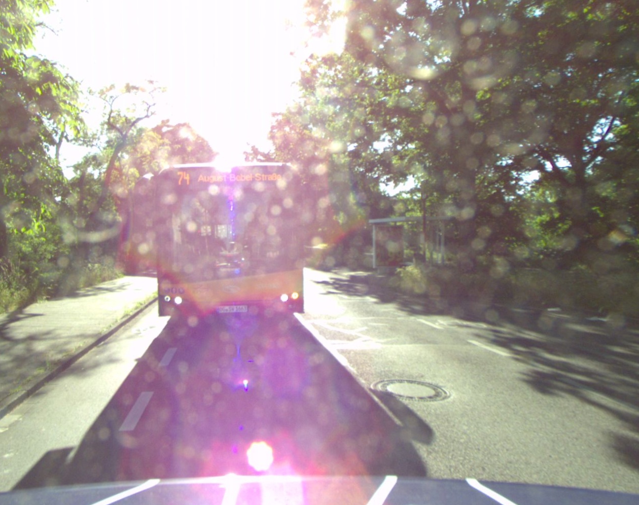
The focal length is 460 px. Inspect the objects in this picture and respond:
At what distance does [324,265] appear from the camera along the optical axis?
27.8 meters

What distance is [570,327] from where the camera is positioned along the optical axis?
31.3 ft

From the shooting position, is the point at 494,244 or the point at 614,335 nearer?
the point at 614,335

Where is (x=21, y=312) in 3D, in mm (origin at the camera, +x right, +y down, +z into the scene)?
(-6751, 1356, 9369)

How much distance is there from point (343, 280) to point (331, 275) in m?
2.56

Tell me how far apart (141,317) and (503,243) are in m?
26.2

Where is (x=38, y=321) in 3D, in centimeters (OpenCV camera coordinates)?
(-578, 142, 858)

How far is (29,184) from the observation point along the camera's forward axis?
8.16 metres

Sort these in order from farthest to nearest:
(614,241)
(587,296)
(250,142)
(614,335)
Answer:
1. (250,142)
2. (614,241)
3. (587,296)
4. (614,335)

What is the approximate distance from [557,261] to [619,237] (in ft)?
9.68

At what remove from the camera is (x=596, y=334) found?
8979 millimetres

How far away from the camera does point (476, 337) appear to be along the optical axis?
8.74 m

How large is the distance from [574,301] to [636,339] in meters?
2.76

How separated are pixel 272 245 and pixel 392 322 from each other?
9.63 ft

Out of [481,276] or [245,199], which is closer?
[245,199]

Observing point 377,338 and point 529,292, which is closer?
point 377,338

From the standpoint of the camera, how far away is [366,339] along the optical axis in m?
8.06

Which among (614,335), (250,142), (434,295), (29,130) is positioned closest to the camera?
(29,130)

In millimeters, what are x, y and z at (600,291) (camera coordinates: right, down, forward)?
(6161, 877, 11919)

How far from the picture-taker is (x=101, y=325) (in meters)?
8.51

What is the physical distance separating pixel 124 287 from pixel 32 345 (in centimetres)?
906

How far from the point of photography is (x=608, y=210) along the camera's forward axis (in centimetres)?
2425

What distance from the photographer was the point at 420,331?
9050mm
